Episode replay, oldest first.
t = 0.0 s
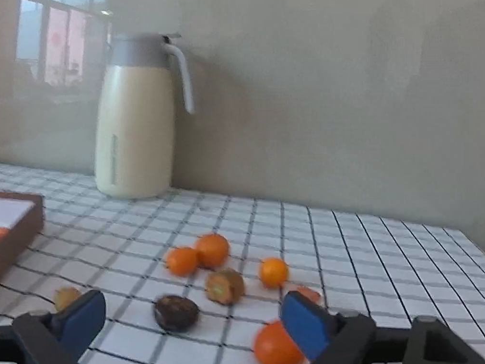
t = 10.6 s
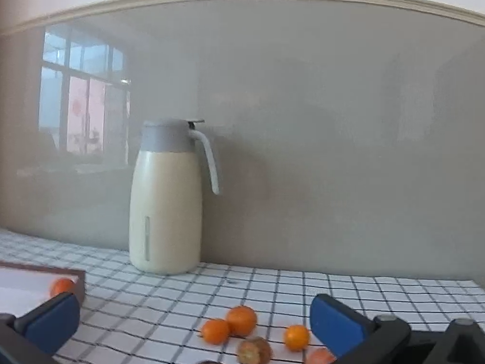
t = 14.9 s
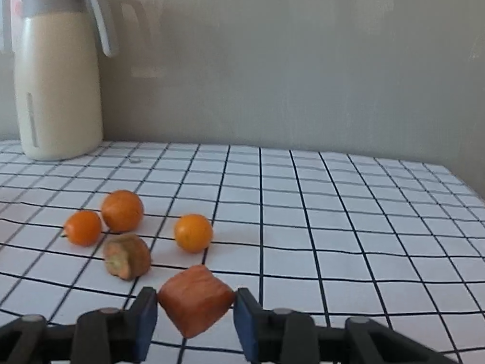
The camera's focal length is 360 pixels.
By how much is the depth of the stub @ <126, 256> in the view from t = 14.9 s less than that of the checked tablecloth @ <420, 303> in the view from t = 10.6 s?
241 mm
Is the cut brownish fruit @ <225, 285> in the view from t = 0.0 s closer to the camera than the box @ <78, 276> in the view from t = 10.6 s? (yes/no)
yes
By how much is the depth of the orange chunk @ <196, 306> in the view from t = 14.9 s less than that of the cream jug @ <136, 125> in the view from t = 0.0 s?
416 mm
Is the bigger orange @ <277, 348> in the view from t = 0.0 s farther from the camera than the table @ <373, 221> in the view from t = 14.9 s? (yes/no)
no
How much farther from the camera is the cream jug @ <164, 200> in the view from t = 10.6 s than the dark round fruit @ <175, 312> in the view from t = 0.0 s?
328 mm
